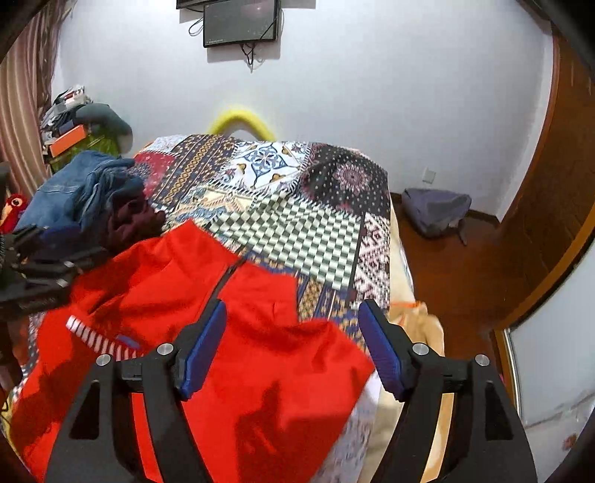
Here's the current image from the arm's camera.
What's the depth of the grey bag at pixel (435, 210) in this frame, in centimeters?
Approximately 112.7 centimeters
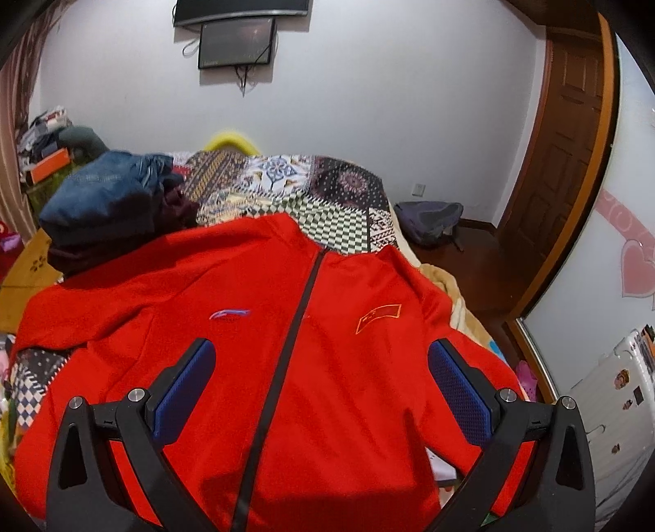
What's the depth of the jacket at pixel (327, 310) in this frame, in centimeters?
Approximately 33.9 centimeters
